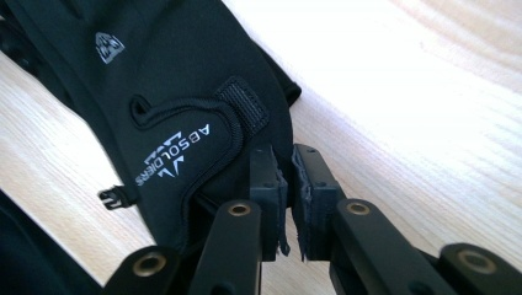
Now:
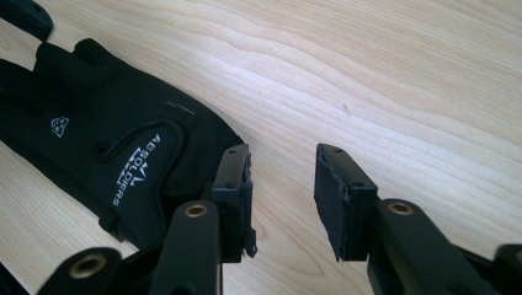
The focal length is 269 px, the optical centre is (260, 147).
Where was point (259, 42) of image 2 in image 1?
out of view
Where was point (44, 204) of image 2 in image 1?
[54, 137]
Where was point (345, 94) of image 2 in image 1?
[423, 27]
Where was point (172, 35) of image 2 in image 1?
out of view
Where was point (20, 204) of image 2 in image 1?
[25, 135]
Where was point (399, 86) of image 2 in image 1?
[494, 22]
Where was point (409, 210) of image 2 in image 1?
on the gripper
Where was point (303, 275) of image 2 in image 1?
hidden
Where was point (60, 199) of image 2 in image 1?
[73, 133]
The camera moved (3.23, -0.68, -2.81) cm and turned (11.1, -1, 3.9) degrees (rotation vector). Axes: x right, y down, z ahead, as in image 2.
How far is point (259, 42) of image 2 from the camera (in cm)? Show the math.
Match in image 1: out of view, so can't triangulate
Depth ≈ 21.5 cm
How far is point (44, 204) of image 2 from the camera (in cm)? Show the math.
Match in image 1: (54, 137)
Lens distortion: small
With the camera's turn undone = (54, 137) rotated by (-11.1, 1, -3.9) degrees = (60, 203)
Parallax in x = 60 − 44 = 16 px
Pixels from centre = 60 − 260 = -200 px
Depth = (focal length × move right − pixels from centre × move ahead) ÷ parallax = (269 × 3.23 − (-200) × (-2.81)) ÷ 16 = (868.87 − 562) ÷ 16 = 306.87 ÷ 16 = 19.2 cm
